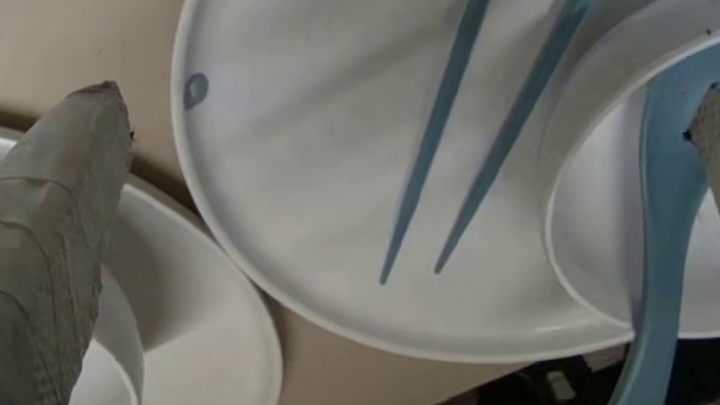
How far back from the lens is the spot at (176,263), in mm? 295 millimetres
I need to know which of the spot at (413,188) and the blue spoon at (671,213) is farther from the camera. the spot at (413,188)
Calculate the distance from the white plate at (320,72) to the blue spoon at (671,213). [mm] 116 millimetres
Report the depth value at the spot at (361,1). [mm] 232 millimetres
